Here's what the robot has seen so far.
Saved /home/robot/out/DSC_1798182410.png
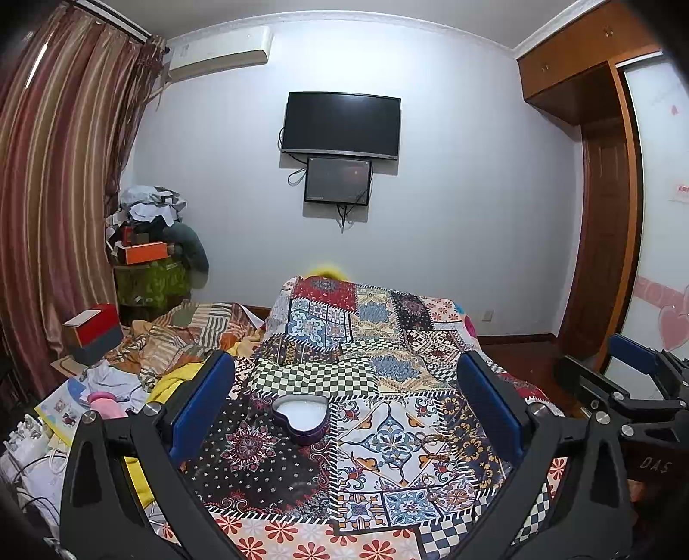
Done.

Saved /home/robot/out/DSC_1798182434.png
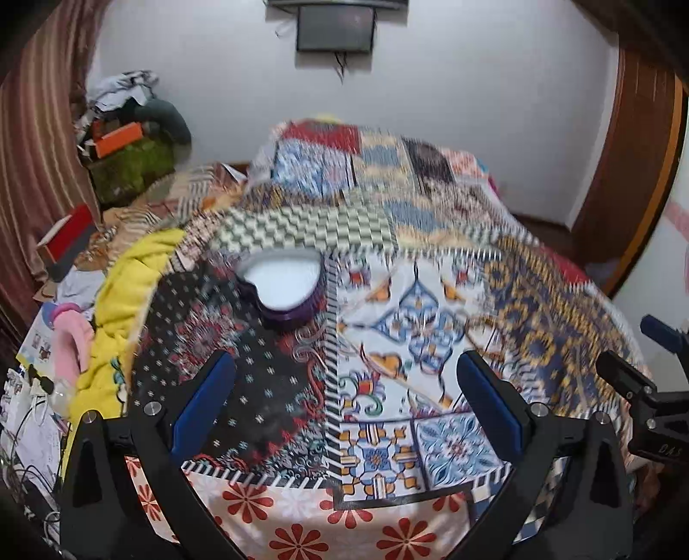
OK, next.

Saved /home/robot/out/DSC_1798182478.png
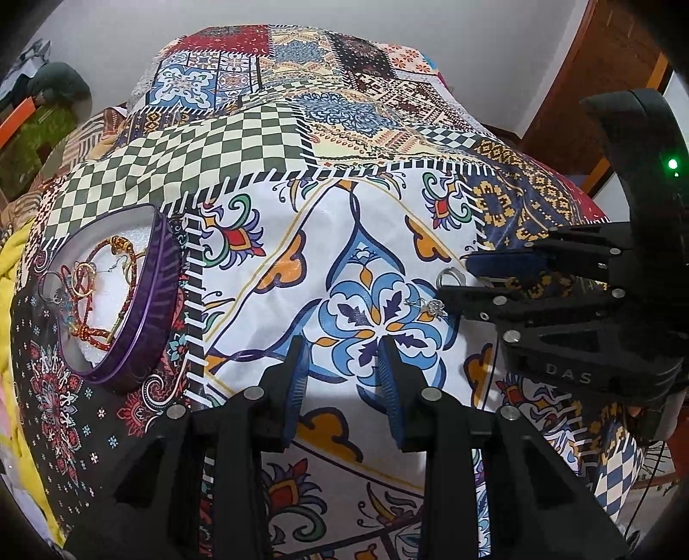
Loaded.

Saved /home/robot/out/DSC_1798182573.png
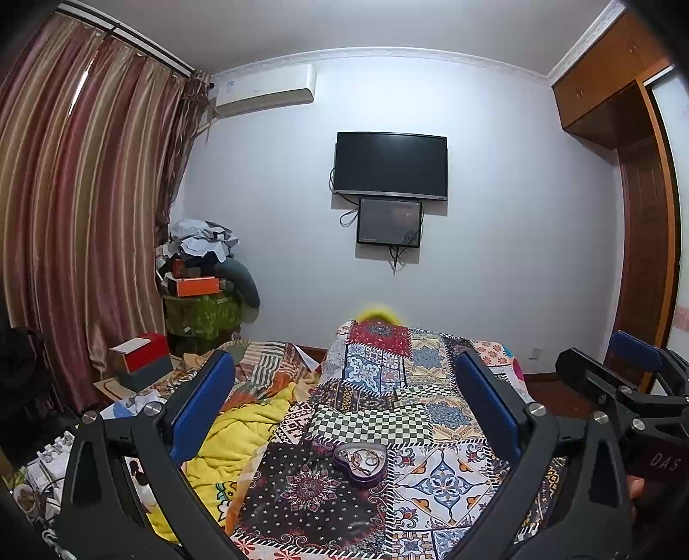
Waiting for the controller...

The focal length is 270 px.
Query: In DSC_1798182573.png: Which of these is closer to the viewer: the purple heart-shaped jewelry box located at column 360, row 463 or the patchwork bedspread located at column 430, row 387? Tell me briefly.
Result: That's the purple heart-shaped jewelry box.
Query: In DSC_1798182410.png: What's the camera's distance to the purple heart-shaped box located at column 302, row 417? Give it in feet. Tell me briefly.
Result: 1.3 ft.
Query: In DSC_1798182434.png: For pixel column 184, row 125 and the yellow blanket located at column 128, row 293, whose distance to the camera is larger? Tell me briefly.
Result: Pixel column 184, row 125 is the farther one.
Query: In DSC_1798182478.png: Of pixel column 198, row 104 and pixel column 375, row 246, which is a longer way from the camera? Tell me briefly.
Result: The more distant is pixel column 198, row 104.
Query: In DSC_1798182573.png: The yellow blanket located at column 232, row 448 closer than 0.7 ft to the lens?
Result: no
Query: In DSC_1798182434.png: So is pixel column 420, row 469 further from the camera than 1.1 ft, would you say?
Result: no
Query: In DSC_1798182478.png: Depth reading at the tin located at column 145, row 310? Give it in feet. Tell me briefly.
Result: 0.3 ft.
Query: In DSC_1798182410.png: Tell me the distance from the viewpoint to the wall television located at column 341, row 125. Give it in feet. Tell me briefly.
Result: Looks like 4.8 ft.
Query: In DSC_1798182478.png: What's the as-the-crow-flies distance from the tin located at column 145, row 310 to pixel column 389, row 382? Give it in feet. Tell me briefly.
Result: That's roughly 0.4 ft.
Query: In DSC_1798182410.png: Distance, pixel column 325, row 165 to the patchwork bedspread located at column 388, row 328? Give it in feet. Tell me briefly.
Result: I'd say 3.6 ft.
